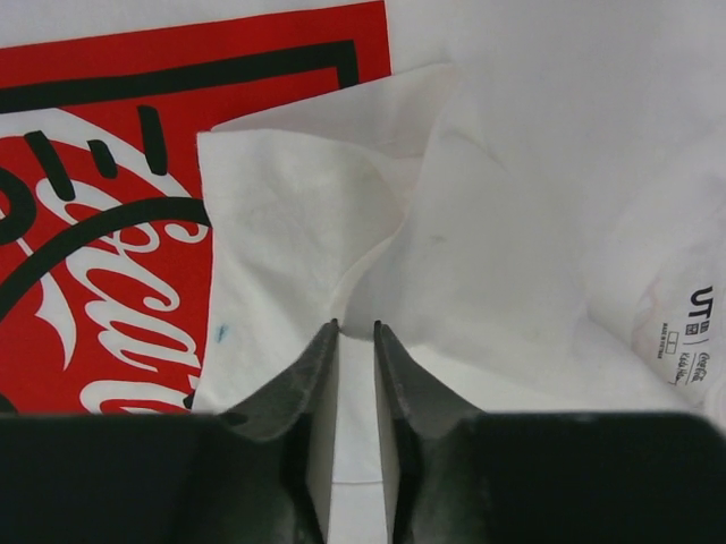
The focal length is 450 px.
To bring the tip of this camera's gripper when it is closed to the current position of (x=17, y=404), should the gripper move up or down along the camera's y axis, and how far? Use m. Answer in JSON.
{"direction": "down", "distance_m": 0.032}

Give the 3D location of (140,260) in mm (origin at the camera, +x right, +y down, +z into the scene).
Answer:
(-78, -5, 155)

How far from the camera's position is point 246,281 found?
0.16 meters

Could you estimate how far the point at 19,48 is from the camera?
12.5 cm

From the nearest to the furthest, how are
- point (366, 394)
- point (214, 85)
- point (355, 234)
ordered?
point (214, 85)
point (355, 234)
point (366, 394)

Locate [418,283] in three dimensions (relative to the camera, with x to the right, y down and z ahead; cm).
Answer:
(2.2, 0.4, 17.1)

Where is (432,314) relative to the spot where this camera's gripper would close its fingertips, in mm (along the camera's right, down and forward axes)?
(30, -4, 28)

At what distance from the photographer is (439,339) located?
18.2 cm

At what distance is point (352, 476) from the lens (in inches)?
8.03

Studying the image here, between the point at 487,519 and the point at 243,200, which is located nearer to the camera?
the point at 487,519

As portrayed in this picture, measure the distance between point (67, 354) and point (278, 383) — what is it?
12.1cm

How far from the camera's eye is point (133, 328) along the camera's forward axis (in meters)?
0.17

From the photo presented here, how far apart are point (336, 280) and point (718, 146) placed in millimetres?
146

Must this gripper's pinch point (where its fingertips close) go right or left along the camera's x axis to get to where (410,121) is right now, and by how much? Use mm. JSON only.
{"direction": "right", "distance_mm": 18}

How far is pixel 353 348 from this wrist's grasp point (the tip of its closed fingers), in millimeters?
35

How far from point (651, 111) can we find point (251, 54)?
13.4 cm

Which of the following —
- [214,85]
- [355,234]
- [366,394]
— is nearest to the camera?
[214,85]

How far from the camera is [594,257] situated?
0.17 meters

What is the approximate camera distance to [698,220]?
16.9 cm

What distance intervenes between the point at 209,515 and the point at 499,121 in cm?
14.2

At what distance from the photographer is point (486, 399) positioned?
7.79 inches

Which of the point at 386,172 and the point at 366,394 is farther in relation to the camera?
the point at 366,394

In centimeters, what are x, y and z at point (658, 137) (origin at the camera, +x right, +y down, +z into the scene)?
(10.5, -4.8, 15.4)

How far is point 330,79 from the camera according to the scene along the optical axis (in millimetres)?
136

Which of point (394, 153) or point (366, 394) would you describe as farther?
point (366, 394)

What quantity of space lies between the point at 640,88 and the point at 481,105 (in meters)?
0.06

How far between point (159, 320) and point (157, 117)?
0.240ft
